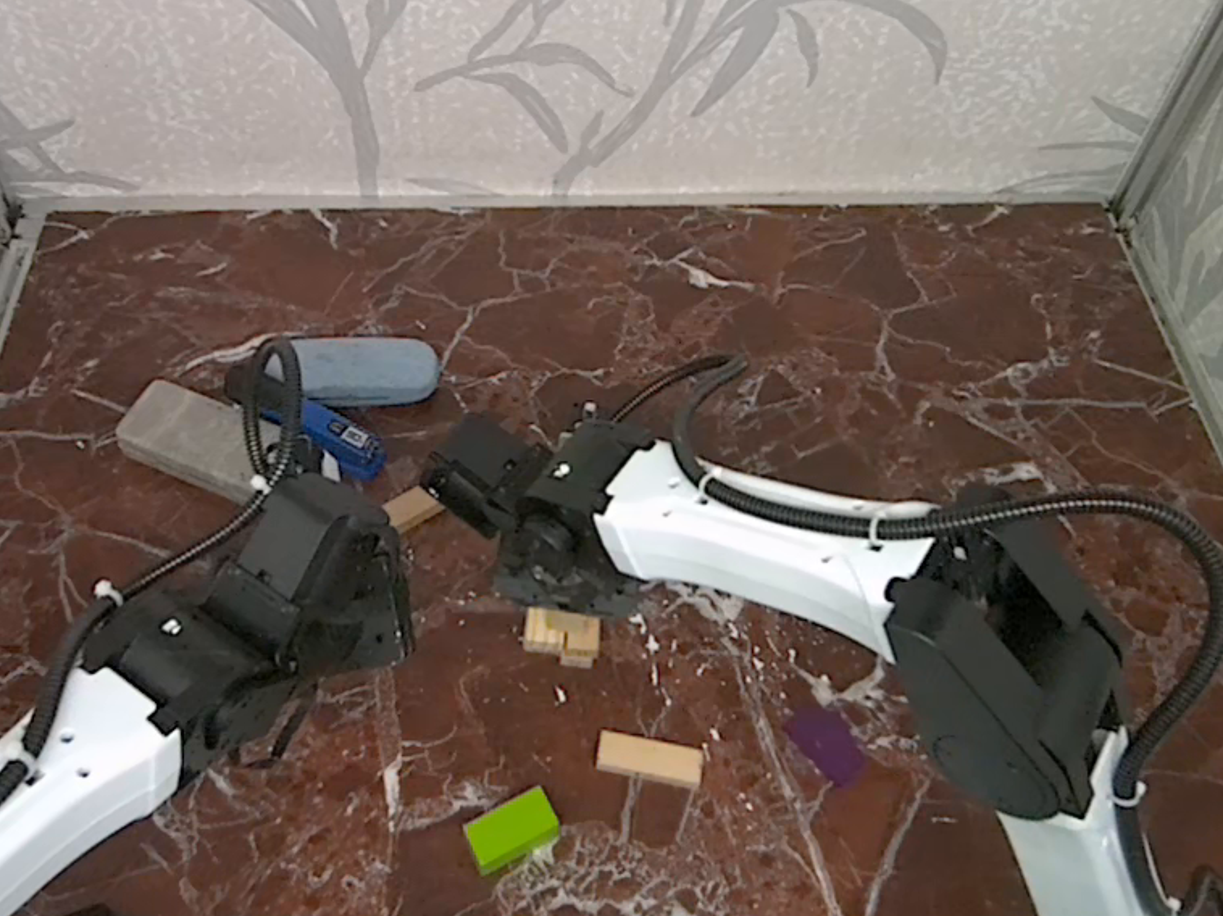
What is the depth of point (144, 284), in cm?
118.0
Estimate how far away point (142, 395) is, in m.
1.049
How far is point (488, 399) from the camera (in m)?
1.090
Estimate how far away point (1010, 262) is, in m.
1.196
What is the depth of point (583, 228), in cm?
122.7
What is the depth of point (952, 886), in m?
0.826
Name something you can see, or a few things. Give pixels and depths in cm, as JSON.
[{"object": "purple block", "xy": [839, 752], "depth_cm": 87.9}, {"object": "green block", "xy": [520, 828], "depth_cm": 82.6}, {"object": "blue stapler", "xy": [263, 394], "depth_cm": 103.9}]
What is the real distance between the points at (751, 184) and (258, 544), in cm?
80.6
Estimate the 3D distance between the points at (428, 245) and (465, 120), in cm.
13.3
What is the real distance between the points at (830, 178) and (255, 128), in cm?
60.7
